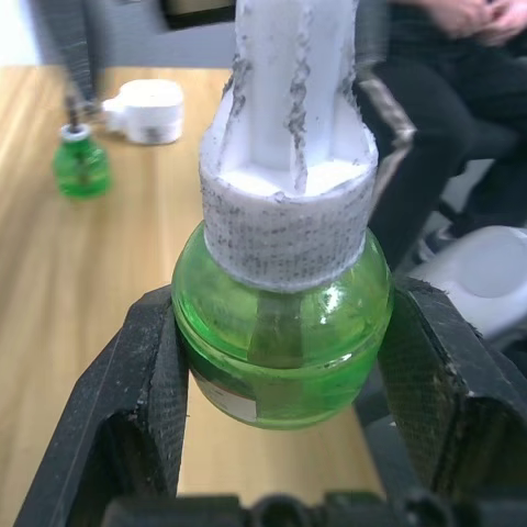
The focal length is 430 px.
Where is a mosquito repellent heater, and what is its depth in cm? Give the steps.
Location: (145, 110)
Endpoints: (142, 79), (142, 144)
Apparent size = 144 - 79 = 65 px
Actual size ≈ 6.5 cm
Distance = focal length * actual size / apparent size = 430 * 6.5 / 65 = 43.0 cm
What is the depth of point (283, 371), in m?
0.069
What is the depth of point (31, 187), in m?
0.361
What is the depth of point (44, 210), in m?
0.343
